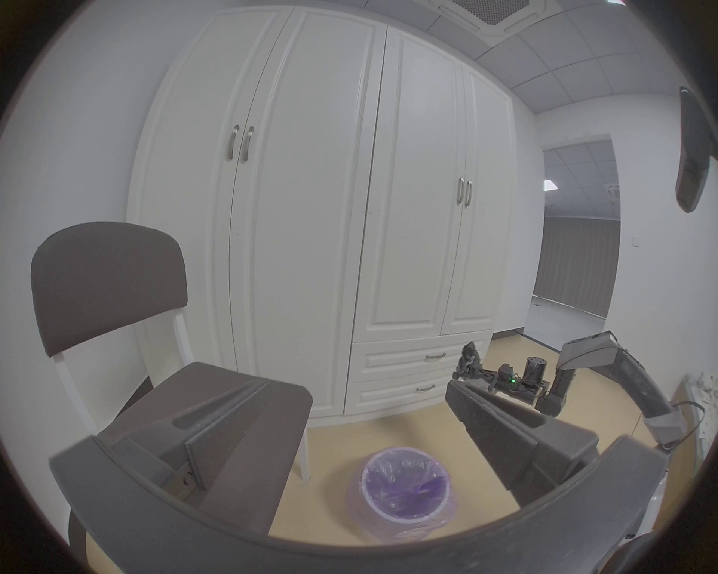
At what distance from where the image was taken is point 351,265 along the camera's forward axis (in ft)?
2.001

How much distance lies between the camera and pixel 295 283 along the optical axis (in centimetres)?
57.2

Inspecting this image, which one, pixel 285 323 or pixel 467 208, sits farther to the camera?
pixel 467 208

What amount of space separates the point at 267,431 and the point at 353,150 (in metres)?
0.745

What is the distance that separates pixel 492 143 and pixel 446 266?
0.646 meters

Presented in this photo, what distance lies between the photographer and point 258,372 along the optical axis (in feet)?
1.975

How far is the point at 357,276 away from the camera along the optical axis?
0.625 meters

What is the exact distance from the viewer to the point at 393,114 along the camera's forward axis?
518 mm

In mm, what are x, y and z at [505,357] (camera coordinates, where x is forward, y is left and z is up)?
(1468, -1355, -641)

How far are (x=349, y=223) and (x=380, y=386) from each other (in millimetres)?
653

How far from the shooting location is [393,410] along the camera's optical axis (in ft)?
2.755

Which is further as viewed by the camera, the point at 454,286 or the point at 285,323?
the point at 454,286

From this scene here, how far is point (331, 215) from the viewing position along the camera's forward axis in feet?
1.818

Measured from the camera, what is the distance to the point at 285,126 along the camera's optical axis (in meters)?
0.446

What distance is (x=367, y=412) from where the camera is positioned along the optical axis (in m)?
0.796

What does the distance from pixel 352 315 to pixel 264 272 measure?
31.5 centimetres

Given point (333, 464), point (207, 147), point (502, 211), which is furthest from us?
point (502, 211)

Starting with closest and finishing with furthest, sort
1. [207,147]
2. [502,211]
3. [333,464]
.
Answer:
[207,147]
[333,464]
[502,211]

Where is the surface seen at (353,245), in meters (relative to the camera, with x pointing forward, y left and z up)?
(0.595, 0.015, 0.133)

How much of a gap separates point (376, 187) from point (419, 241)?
24.0cm

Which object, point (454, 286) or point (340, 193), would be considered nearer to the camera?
point (340, 193)

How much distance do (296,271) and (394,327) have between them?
0.407m

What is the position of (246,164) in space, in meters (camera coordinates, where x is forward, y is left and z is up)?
(0.446, 0.317, 0.349)
